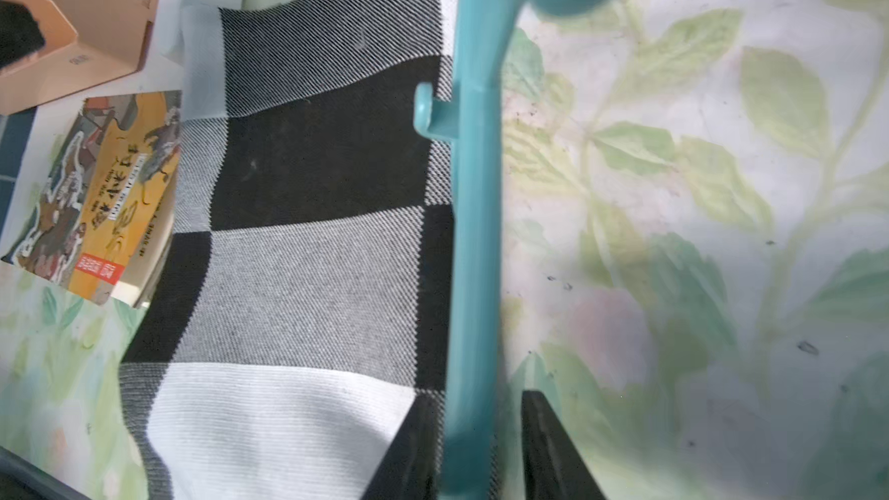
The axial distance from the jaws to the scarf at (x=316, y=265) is 8.8cm.
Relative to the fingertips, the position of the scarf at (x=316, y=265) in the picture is higher.
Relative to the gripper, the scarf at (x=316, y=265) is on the left.
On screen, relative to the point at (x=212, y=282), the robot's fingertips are lower.
